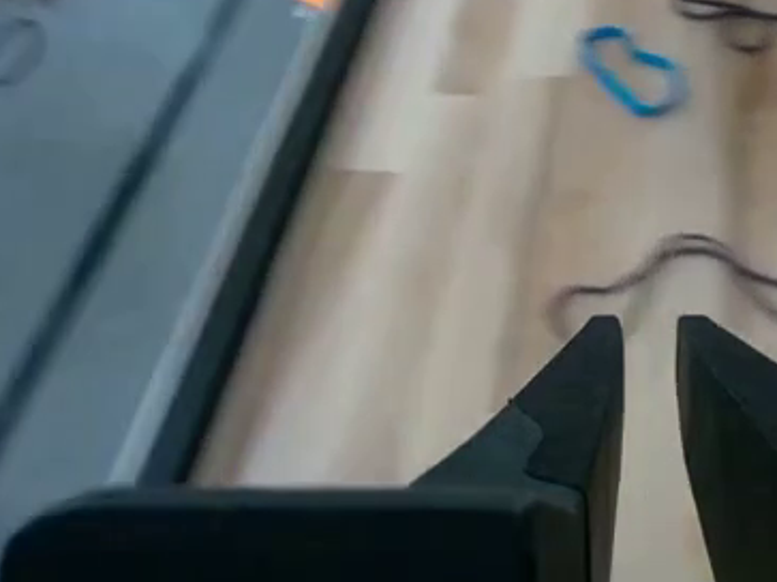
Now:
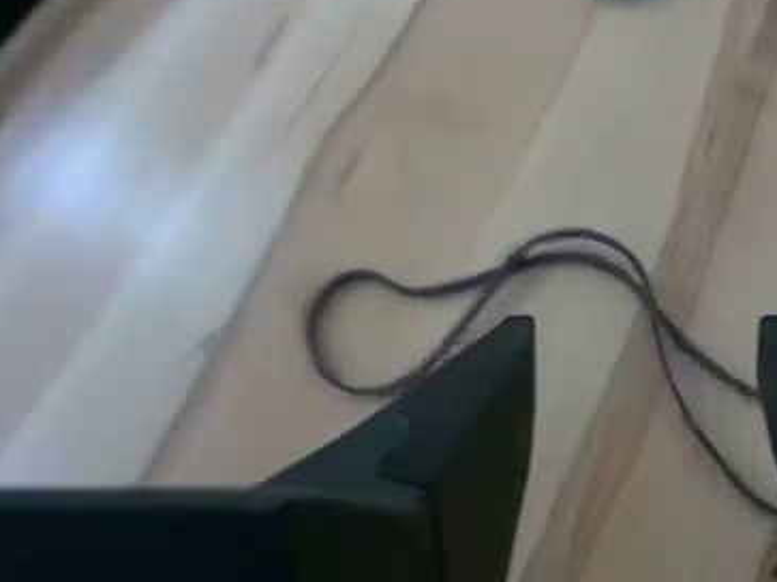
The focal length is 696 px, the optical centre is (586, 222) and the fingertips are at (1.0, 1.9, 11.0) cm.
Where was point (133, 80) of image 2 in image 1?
[383, 232]
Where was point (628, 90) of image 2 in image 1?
[678, 164]
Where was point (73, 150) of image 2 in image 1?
[366, 279]
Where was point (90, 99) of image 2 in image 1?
[360, 249]
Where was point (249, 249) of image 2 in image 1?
[502, 297]
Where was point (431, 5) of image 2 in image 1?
[551, 146]
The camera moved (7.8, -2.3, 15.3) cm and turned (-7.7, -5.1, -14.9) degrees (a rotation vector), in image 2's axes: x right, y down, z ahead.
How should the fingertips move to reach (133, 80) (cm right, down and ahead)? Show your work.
Same point in image 1: (383, 232)
Lens distortion: small
With the camera's turn undone = (383, 232) rotated by (7.7, 5.1, 14.9) degrees = (462, 96)
Parallax in x = 462 − 133 = 329 px
Pixels from centre = 462 − 586 = -124 px
Depth = (focal length × move right − pixels from centre × move ahead) / parallax = (696 × 7.8 − (-124) × 15.3) / 329 = (5428.8 − (-1897.2)) / 329 = 7326 / 329 = 22.3 cm
Right of the camera ≈ -14.7 cm
Down from the camera ≈ -4.6 cm
Offset = (right, down, depth) − fingertips = (-14.7, -4.6, 22.3) − (1.0, 1.9, 11.0) = (-15.7, -6.5, 11.3) cm
If I closed now, would that point be between the fingertips? no
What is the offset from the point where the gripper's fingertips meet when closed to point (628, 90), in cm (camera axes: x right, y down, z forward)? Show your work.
Same point in image 1: (678, 164)
Lens distortion: small
With the camera's turn undone = (678, 164) rotated by (7.7, 5.1, 14.9) degrees = (768, 102)
Parallax in x = 768 − 628 = 140 px
Pixels from centre = 768 − 586 = 182 px
Depth = (focal length × move right − pixels from centre × move ahead) / parallax = (696 × 7.8 − 182 × 15.3) / 140 = (5428.8 − 2784.6) / 140 = 2644.2 / 140 = 18.9 cm
Right of the camera = (x − centre x) × depth / focal length = (628 − 586) × 18.9 / 696 = 1.1 cm
Down from the camera = (y − centre y) × depth / focal length = (90 − 222) × 18.9 / 696 = -3.6 cm
Offset = (right, down, depth) − fingertips = (1.1, -3.6, 18.9) − (1.0, 1.9, 11.0) = (0.1, -5.5, 7.9) cm
If I closed now, would that point be between the fingertips? no
